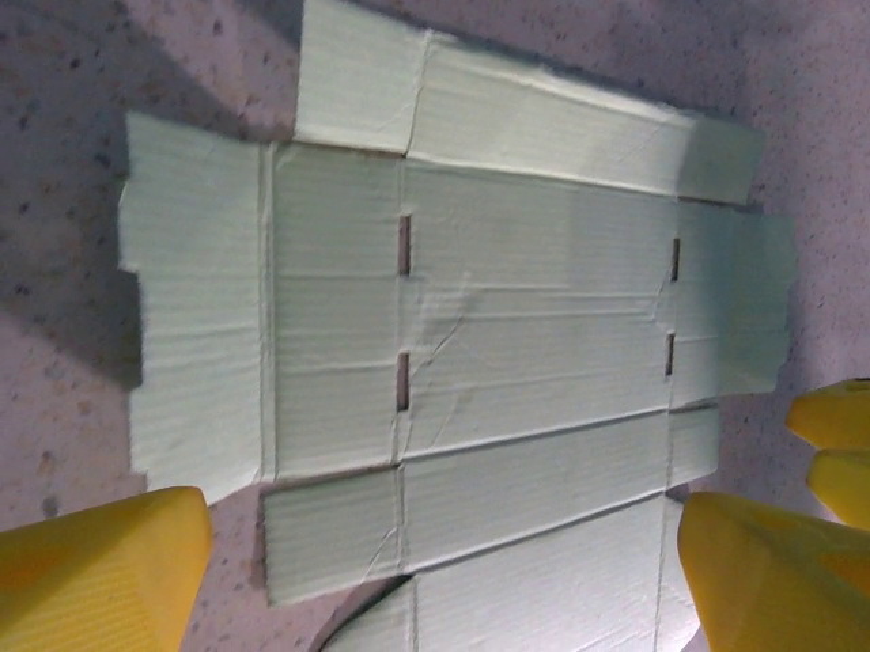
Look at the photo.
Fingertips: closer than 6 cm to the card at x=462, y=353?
No.
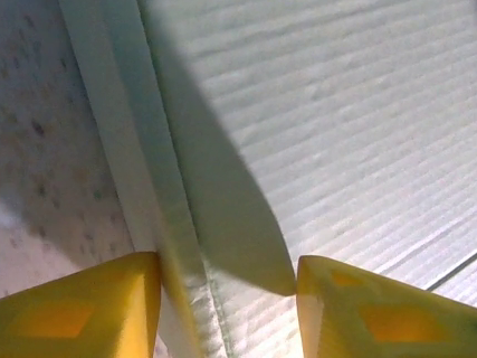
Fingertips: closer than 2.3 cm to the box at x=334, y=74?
No.
